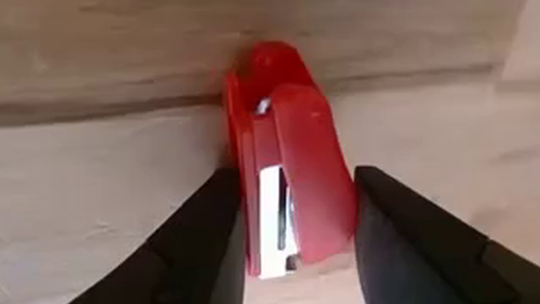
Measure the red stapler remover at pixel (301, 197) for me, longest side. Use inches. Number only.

1.5

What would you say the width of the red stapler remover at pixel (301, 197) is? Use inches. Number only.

0.6

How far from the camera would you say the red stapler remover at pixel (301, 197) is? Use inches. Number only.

3.5

